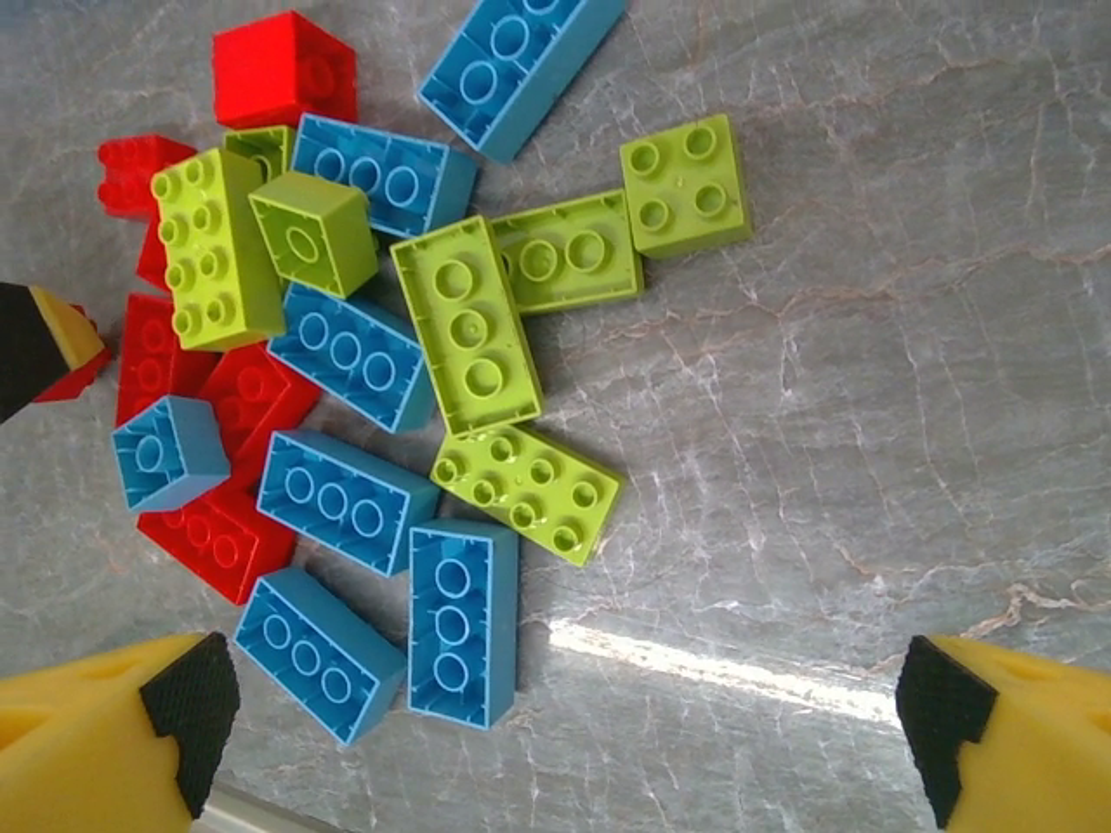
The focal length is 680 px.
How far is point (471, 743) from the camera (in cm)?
24.9
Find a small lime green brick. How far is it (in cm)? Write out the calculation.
Location: (568, 250)
Opposite edges: (557, 203), (581, 305)
Span in the image = √((581 - 557)² + (305 - 203)²) = 105 px
Physical span ≈ 3.3 cm
Distance = focal length · physical span / span in the image = 680 · 3.3 / 105 = 21.4 cm
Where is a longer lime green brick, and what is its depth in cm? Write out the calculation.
Location: (448, 269)
Opposite edges: (439, 231), (498, 424)
Span in the image = √((498 - 439)² + (424 - 231)²) = 202 px
Physical span ≈ 6.4 cm
Distance = focal length · physical span / span in the image = 680 · 6.4 / 202 = 21.5 cm
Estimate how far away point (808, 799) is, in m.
0.203
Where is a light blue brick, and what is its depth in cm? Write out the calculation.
Location: (464, 559)
Opposite edges: (411, 623), (517, 624)
Span in the image = √((517 - 411)² + (624 - 623)²) = 106 px
Physical span ≈ 3.6 cm
Distance = focal length · physical span / span in the image = 680 · 3.6 / 106 = 23.1 cm
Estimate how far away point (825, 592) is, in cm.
19.9
